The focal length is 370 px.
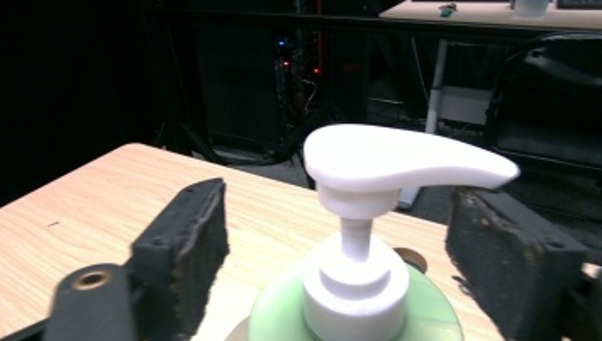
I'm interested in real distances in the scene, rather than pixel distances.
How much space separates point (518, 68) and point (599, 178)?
36.4cm

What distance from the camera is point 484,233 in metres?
0.081

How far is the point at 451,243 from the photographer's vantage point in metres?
0.096

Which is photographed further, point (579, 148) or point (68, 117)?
point (68, 117)

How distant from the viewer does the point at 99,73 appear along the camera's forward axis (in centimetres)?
143.6

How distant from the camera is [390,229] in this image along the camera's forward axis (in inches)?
17.96

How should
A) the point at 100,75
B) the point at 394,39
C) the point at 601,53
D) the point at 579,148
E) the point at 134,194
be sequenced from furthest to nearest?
the point at 394,39, the point at 100,75, the point at 579,148, the point at 601,53, the point at 134,194

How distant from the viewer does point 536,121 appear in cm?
111.2

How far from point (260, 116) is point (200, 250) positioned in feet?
5.475

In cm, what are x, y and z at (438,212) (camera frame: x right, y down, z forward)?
(55.9, 17.3, 148.6)

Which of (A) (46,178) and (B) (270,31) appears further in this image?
(B) (270,31)

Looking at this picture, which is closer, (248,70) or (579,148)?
(579,148)

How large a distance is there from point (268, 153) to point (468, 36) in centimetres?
111.8

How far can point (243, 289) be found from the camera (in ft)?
1.268

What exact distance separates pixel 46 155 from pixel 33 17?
1.482ft

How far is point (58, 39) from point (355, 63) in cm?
114.5

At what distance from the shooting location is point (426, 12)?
43.89 inches

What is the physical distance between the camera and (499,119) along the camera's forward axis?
114.3 centimetres

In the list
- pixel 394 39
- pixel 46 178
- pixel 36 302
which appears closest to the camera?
pixel 36 302

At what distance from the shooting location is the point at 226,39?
5.123ft

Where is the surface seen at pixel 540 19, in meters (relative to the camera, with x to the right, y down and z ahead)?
(0.616, -0.388, 0.946)

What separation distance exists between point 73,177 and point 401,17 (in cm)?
93.3

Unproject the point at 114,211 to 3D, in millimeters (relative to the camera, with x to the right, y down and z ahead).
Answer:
(-263, 58, 519)
